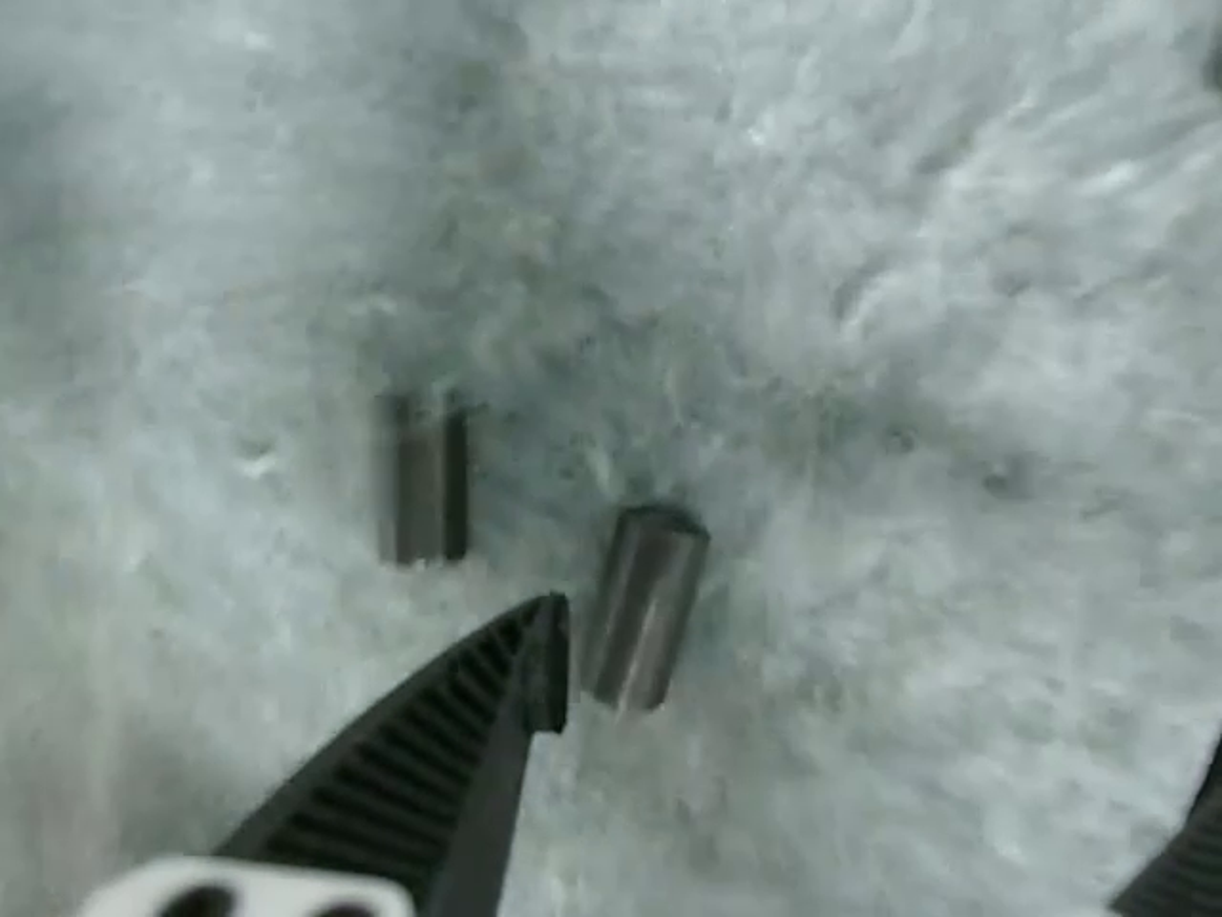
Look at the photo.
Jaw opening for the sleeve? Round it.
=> 0.02 meters
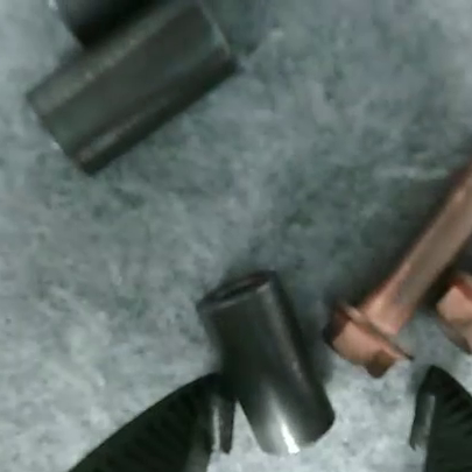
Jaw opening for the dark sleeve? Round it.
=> 0.02 meters
